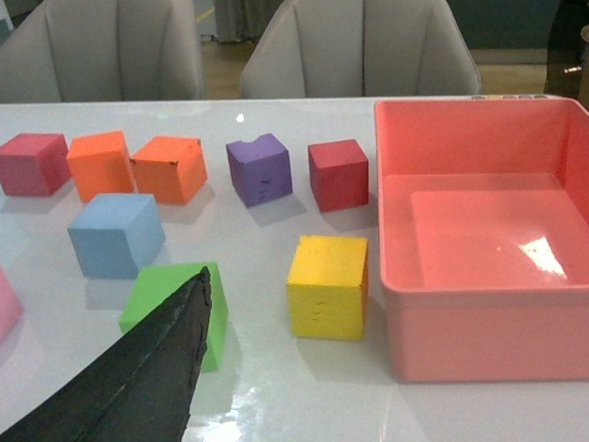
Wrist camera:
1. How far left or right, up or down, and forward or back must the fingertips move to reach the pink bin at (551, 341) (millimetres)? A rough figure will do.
Right by 131 mm, down by 208 mm, forward by 162 mm.
